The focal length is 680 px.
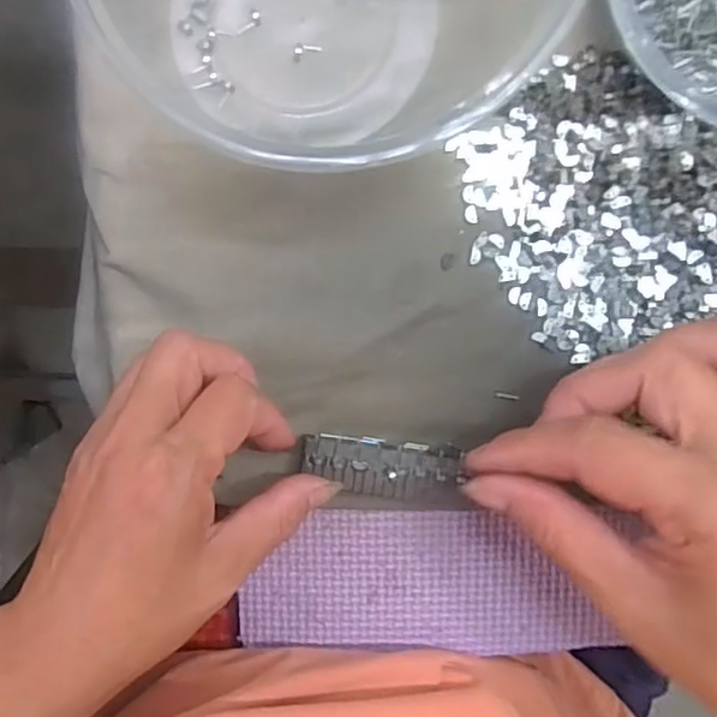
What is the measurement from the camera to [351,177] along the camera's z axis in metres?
0.258

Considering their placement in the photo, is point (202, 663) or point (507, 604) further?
point (507, 604)

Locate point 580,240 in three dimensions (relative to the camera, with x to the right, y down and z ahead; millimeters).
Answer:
(78, -44, 274)

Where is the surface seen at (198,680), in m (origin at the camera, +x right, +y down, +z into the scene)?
(-0.063, 0.123, 0.248)

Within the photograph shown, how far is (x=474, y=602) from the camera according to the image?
0.291m

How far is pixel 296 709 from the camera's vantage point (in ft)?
0.776

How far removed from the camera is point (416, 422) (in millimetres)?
275

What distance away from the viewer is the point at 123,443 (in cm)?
20.9

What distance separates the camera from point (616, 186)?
273mm

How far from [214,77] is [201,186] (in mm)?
40

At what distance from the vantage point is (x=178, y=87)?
0.802 ft

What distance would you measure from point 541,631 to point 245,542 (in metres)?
0.138

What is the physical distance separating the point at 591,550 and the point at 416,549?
77 mm

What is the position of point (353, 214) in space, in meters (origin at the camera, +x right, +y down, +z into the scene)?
(-0.005, -0.054, 0.261)

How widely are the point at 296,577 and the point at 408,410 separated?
0.082 metres

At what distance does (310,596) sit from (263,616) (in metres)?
0.021

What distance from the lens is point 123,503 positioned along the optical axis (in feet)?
0.656

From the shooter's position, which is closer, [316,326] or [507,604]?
[316,326]

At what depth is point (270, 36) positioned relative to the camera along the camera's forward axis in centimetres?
25.3

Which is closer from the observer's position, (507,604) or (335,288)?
(335,288)
